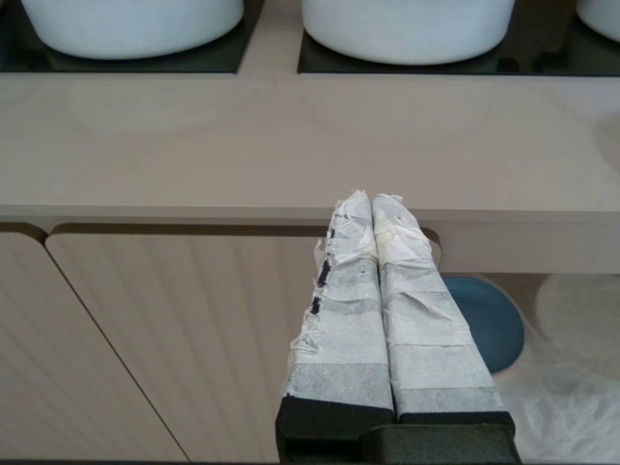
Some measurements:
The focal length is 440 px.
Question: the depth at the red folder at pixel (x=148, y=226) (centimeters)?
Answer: red folder not visible

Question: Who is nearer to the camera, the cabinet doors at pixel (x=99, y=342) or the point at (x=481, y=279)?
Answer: the cabinet doors at pixel (x=99, y=342)

